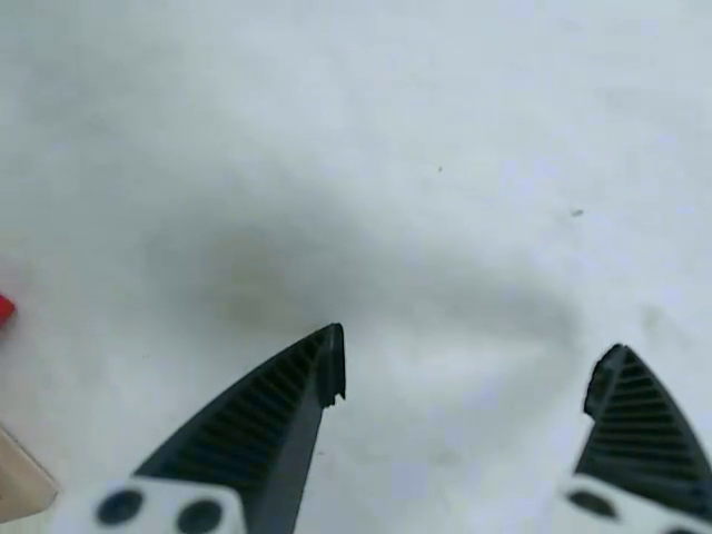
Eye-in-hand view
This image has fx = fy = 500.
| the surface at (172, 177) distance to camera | 4.3 inches. |
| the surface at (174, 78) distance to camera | 3.9 inches. |
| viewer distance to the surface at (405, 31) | 3.7 inches. |
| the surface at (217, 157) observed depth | 4.2 inches. |
